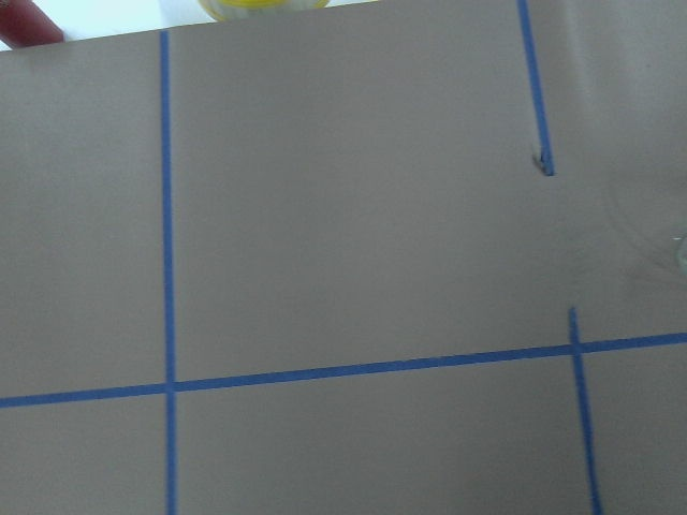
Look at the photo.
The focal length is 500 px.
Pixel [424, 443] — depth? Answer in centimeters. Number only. 46.2
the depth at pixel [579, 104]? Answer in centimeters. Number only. 49.0
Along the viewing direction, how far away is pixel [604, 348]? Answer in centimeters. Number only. 46.9
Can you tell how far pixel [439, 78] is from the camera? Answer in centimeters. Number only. 50.9
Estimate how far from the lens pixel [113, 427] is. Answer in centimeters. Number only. 47.1
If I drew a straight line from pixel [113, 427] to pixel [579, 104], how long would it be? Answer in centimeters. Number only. 54.7
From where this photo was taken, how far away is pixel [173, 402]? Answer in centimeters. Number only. 46.9
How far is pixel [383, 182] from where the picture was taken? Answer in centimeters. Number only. 50.0
